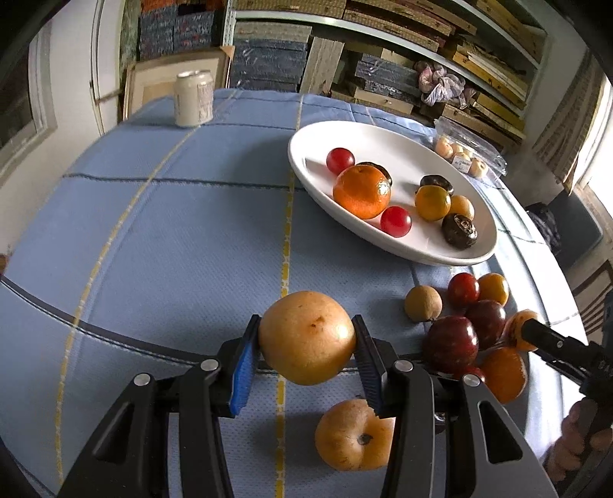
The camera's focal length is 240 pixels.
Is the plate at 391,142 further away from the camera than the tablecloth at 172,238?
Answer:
Yep.
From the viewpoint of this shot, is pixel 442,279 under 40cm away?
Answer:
Yep.
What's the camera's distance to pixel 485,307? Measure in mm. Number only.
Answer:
139
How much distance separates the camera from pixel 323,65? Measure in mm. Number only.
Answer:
922
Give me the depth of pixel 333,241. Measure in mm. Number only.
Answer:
192
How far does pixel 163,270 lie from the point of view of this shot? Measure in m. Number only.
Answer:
0.147
